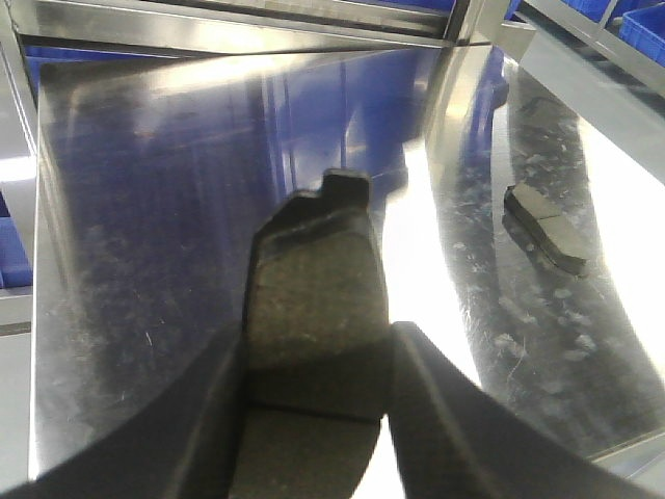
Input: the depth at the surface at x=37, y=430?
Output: 29.3 cm.
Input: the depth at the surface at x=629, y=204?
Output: 52.6 cm.
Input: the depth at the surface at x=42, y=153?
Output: 46.6 cm.
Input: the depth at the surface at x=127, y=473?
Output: 6.2 cm.
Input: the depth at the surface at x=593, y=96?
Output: 223.8 cm.
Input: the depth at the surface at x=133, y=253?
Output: 39.5 cm.
